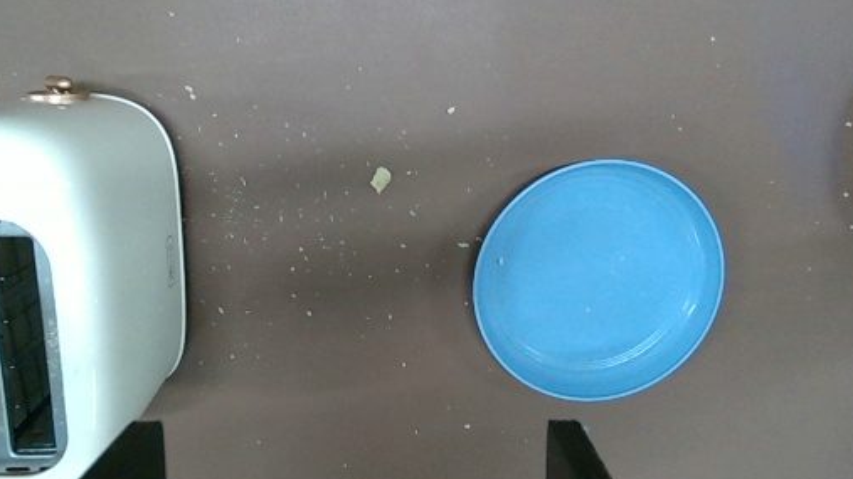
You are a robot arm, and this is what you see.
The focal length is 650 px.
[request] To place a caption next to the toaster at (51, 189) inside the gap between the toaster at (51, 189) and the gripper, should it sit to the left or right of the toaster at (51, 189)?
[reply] Right
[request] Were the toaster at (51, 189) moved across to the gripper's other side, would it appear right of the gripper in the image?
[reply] Yes
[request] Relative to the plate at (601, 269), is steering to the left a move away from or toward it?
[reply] Away from
